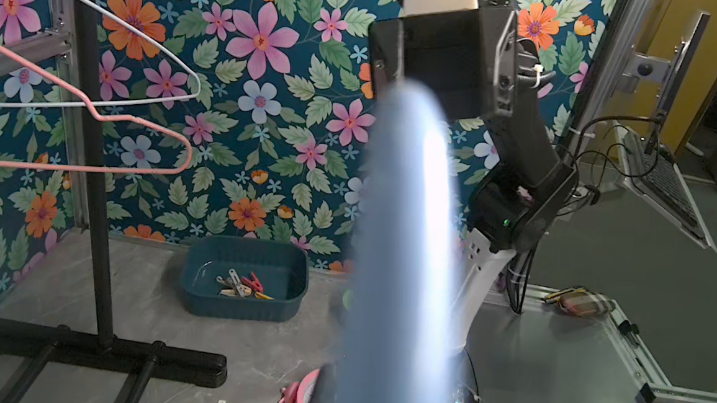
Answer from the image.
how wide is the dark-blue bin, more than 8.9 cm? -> Yep.
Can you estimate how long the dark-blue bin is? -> 25.9 cm.
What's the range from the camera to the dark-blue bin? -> 93.9 cm.
